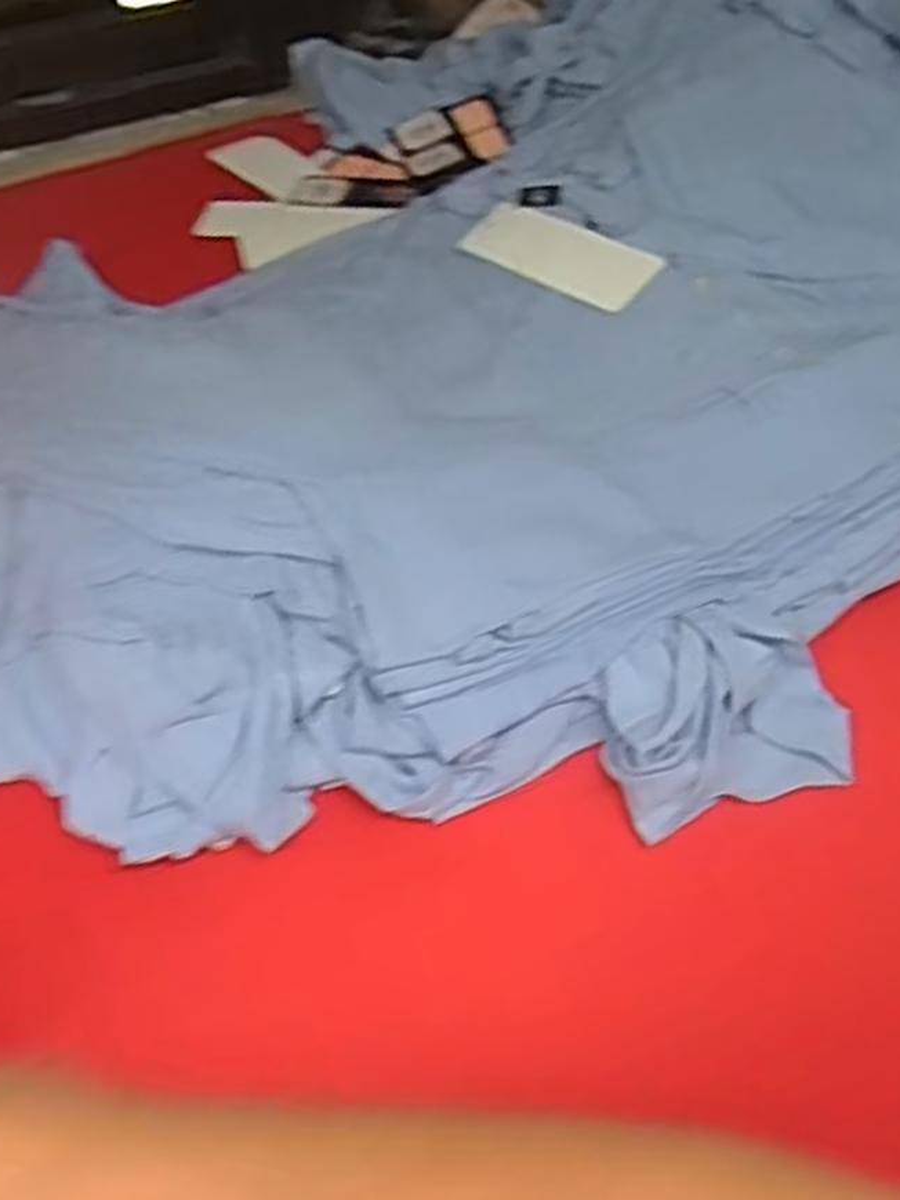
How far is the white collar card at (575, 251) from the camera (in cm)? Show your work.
Endpoints: (477, 223), (644, 289)
Real size ~ 10.4 cm
Size in the image = sqrt((644 - 477)**2 + (289 - 223)**2) = 180 px
Focal length ~ 1080 px
Depth = focal length * real size / size in the image = 1080 * 10.4 / 180 = 62.4 cm
